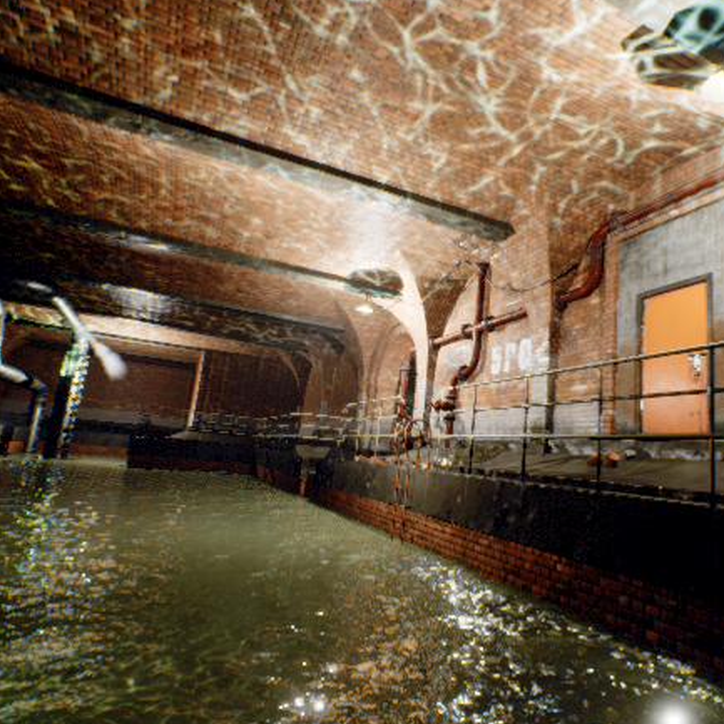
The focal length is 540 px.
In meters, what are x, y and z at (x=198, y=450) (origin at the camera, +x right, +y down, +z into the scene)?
(-6.81, 3.76, 23.98)

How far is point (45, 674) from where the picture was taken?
520 inches

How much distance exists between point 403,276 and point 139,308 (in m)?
11.7

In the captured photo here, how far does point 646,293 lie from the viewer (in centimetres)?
746

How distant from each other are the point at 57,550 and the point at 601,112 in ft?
87.6

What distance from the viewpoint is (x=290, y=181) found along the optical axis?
9.25 metres

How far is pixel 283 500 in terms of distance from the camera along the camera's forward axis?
18.2m

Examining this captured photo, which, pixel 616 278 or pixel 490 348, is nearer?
pixel 616 278

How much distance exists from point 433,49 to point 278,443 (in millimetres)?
22646

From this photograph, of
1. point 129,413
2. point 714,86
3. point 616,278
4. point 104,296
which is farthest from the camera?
point 129,413

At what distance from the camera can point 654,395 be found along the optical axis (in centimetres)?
458

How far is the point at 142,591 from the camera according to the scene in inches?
789

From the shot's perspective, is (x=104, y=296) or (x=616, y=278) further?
(x=104, y=296)

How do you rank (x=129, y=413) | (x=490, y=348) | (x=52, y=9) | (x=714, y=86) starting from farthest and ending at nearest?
(x=129, y=413), (x=490, y=348), (x=52, y=9), (x=714, y=86)

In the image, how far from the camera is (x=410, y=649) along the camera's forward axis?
8235 millimetres

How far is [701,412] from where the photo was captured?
6377 mm

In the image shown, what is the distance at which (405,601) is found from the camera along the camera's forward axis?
865cm

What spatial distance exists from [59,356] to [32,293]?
702 inches

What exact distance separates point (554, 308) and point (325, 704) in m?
8.57

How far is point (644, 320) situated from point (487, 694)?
544 cm

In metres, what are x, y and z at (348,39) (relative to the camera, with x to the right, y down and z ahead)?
(-0.12, -3.69, 6.12)

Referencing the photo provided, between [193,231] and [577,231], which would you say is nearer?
[577,231]

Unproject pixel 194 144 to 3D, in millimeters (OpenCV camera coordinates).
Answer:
(-2345, -3138, 8015)
